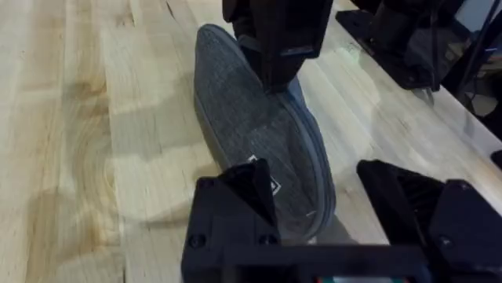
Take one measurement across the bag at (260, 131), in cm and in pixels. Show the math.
Real span ~ 21.6 cm
Edge pixels: (214, 25), (308, 239)
Span in pixels = sqrt((308 - 214)**2 + (239 - 25)**2) = 234 px
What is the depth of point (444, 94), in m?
0.405
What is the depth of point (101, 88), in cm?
33.4
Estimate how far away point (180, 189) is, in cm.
26.6
